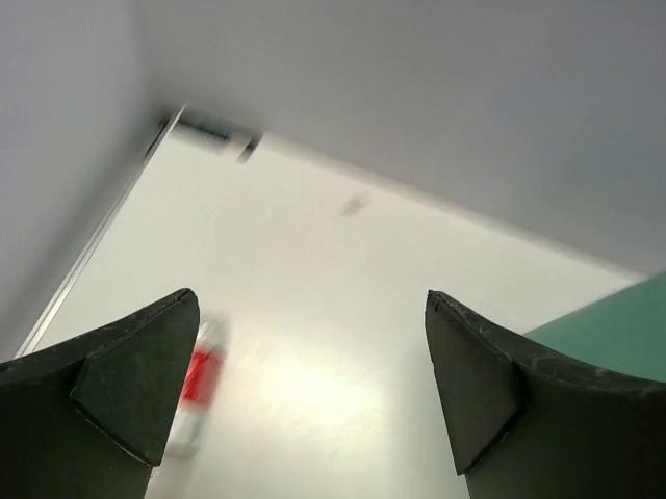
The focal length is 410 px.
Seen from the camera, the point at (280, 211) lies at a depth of 0.50 m.
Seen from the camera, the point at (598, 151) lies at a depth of 0.44 m.
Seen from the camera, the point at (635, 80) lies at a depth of 0.37 m.
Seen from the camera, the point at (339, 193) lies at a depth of 0.52 m.
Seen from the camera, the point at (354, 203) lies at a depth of 0.52 m.
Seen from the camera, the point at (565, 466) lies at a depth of 0.06 m.
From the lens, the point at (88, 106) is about 0.41 m away.
